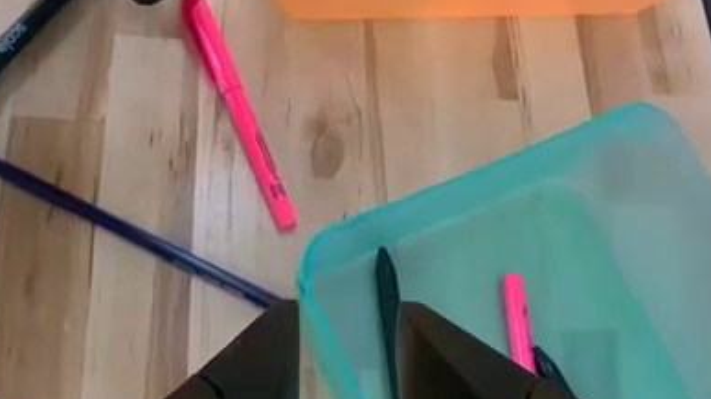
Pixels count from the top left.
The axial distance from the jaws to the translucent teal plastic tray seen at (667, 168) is 17.2 centimeters.
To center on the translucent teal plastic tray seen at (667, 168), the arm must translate right.
